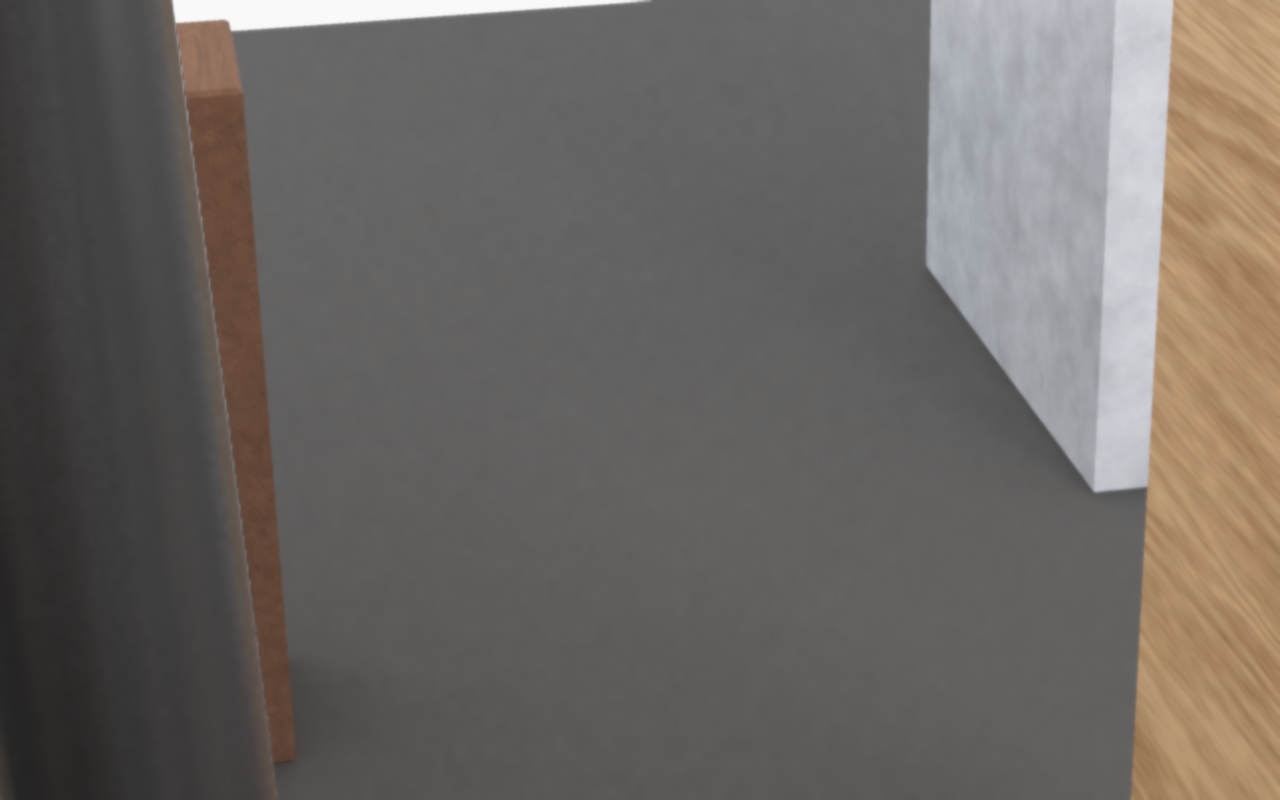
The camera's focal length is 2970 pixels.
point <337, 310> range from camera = 3.53 m
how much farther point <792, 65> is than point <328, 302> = 0.81 m
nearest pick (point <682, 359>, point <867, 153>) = Point <682, 359>
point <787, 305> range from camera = 3.52 m
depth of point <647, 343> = 3.42 m
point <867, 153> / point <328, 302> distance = 0.84 m
